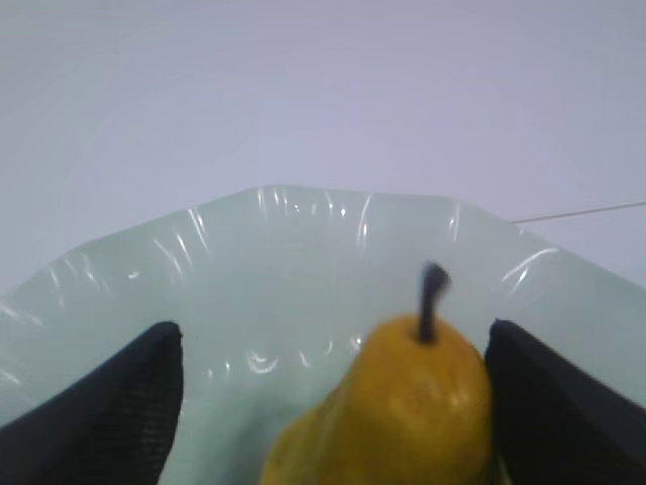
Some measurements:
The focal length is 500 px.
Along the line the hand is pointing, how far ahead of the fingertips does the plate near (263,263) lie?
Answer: ~7.0 centimetres.
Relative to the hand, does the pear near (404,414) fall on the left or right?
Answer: Right.
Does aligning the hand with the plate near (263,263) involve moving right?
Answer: No.
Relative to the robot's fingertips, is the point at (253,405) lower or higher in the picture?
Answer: Lower.
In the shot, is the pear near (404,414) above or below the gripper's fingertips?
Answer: Below.
